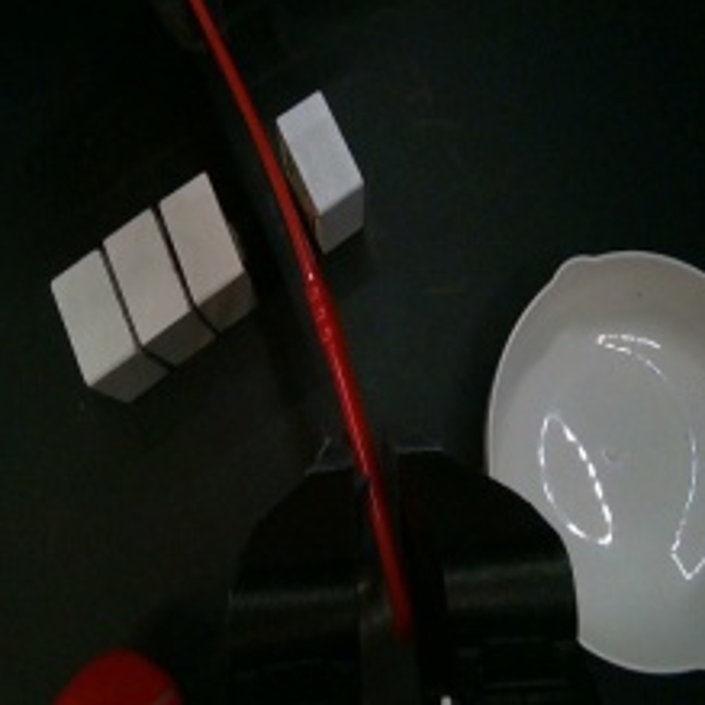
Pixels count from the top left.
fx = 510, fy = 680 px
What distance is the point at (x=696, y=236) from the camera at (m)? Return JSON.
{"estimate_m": 0.239}
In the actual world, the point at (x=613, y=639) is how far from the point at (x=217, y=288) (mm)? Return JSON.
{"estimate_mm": 183}
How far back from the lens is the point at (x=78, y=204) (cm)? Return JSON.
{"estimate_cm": 24.9}
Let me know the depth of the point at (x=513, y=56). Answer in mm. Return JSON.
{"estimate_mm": 263}
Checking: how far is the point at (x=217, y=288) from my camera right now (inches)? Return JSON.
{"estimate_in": 7.8}
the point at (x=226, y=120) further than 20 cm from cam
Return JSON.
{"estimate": true}
